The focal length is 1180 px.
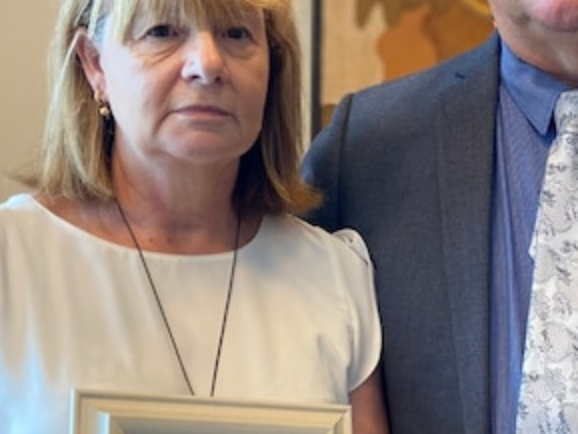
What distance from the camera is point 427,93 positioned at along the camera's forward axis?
1537 mm

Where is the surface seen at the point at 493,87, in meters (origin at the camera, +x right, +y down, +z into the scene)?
(0.26, -0.17, 1.48)

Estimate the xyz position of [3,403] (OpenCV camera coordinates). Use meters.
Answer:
(-0.28, 0.18, 1.21)

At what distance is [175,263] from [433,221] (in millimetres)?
321

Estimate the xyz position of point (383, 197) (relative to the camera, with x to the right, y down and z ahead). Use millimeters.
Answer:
(120, -25, 1492)

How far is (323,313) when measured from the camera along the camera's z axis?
4.40 ft

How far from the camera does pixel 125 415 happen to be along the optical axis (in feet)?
3.63

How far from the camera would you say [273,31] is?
129 centimetres

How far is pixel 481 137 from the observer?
145cm

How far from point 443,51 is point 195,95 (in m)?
1.70

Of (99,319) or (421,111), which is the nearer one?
(99,319)

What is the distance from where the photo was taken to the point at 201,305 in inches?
51.4

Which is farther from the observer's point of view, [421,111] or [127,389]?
[421,111]

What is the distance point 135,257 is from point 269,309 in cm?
16

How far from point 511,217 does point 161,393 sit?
501 mm

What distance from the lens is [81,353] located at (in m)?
1.24

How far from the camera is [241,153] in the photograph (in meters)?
1.28

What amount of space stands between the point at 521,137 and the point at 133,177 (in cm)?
49

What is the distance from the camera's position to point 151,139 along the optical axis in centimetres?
124

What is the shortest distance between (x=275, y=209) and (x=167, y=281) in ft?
0.52
